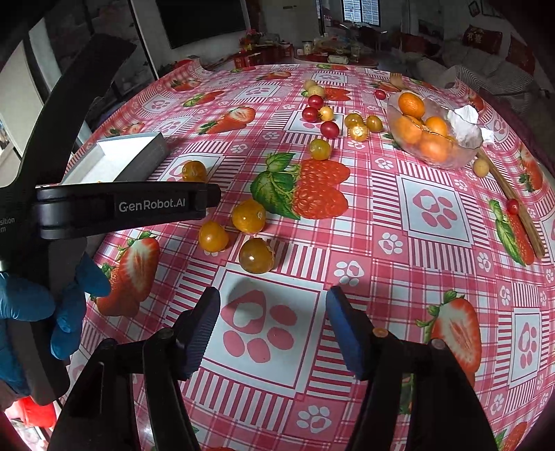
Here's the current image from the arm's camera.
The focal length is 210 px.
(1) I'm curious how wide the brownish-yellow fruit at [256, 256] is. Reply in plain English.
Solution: To grasp the brownish-yellow fruit at [256, 256], the gripper must open about 21 millimeters.
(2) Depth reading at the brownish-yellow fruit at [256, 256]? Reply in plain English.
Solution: The brownish-yellow fruit at [256, 256] is at a depth of 127 millimeters.
